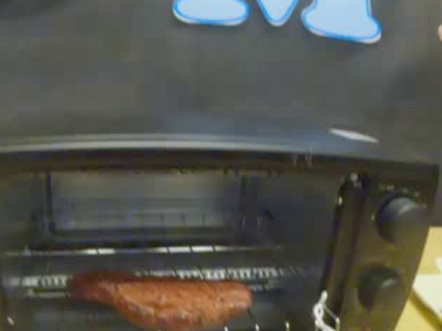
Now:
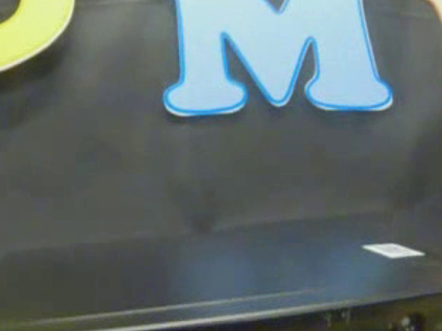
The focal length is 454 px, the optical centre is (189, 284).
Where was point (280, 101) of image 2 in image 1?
[278, 21]
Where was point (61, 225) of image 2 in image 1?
[66, 105]
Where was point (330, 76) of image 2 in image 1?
[326, 7]
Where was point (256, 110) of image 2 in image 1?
[255, 26]
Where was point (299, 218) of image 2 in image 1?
[278, 123]
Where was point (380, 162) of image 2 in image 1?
[359, 87]
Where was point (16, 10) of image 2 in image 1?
out of view
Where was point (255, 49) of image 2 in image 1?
out of view
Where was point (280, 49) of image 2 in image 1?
out of view
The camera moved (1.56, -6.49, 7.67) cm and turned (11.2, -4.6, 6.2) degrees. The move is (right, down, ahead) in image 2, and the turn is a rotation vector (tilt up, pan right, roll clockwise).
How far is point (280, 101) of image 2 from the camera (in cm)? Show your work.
Match in image 1: (278, 21)
Lens distortion: too large to triangulate
Depth ≈ 58.6 cm
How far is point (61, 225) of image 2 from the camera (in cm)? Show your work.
Match in image 1: (66, 105)
Lens distortion: too large to triangulate
Depth ≈ 57.5 cm
